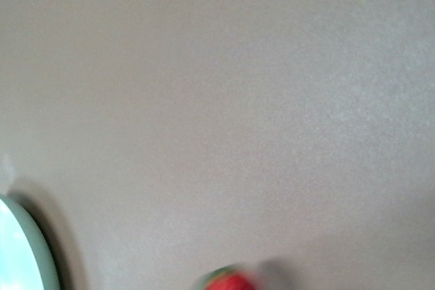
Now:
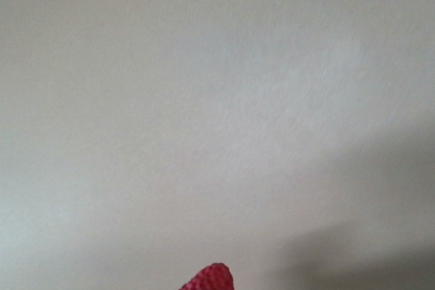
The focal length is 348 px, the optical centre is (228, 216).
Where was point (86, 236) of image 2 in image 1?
[193, 30]
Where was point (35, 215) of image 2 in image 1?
[129, 44]
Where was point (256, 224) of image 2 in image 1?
out of view
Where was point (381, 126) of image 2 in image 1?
out of view
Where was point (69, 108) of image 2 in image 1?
out of view
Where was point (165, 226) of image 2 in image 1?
out of view
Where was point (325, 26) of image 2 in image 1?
out of view
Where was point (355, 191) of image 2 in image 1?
out of view
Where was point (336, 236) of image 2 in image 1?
out of view
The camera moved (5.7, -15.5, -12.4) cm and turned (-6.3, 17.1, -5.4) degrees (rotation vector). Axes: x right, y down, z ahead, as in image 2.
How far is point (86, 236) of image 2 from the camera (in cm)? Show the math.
Same point in image 1: (193, 30)
Lens distortion: small
Without the rotation = (193, 30) rotated by (6.3, -17.1, 5.4) degrees = (98, -48)
Parallax in y = -48 − 236 = -284 px
Pixels from centre = -48 − 216 = -264 px
Depth = (focal length × move down − pixels from centre × move ahead) ÷ parallax = (348 × (-15.5) − (-264) × (-12.4)) ÷ (-284) = (-5394 − 3273.6) ÷ (-284) = -8667.6 ÷ (-284) = 30.5 cm
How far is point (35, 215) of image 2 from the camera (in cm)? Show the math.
Same point in image 1: (129, 44)
Lens distortion: small
Without the rotation = (129, 44) rotated by (6.3, -17.1, 5.4) degrees = (13, -53)
Parallax in y = -53 − 215 = -268 px
Pixels from centre = -53 − 216 = -269 px
Depth = (focal length × move down − pixels from centre × move ahead) ÷ parallax = (348 × (-15.5) − (-269) × (-12.4)) ÷ (-268) = (-5394 − 3335.6) ÷ (-268) = -8729.6 ÷ (-268) = 32.6 cm
